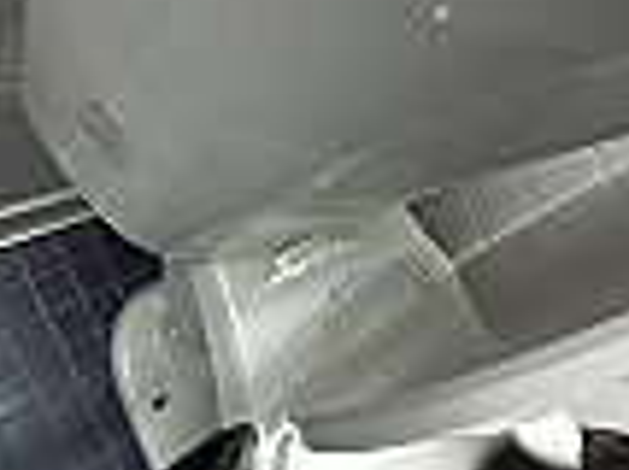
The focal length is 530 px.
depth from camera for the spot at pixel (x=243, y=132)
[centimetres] 23.4cm
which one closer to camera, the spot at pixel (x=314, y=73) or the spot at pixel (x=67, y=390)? the spot at pixel (x=314, y=73)
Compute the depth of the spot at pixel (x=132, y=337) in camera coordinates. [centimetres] 72.4cm
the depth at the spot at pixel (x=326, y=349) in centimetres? 44.9cm
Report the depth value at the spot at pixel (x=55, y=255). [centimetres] 73.3cm
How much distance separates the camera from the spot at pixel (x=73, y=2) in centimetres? 23.7cm
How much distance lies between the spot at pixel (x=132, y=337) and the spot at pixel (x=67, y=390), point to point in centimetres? 10.7cm
